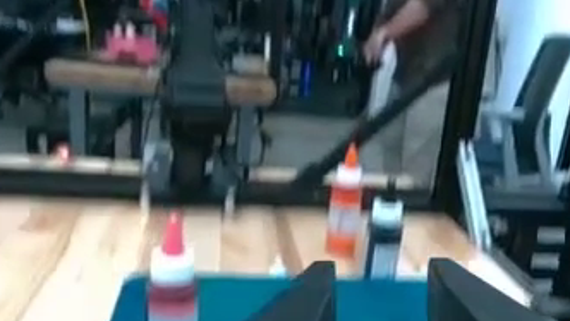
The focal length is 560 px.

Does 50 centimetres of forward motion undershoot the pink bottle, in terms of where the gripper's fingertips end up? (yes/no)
no
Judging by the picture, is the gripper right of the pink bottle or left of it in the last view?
right
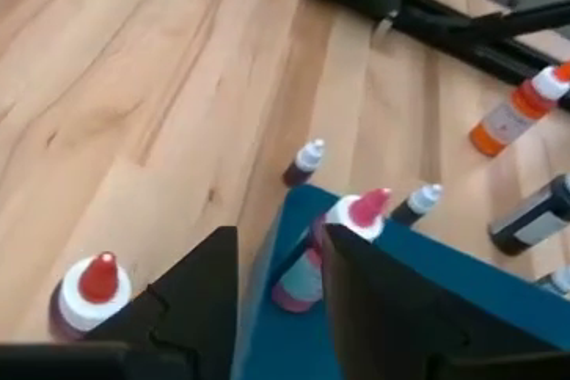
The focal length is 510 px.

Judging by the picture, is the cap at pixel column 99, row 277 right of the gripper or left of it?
left
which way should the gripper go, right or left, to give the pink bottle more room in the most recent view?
left
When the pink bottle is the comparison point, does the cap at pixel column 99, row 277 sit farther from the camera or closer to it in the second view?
closer
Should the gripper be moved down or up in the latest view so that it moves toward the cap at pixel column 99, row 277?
down
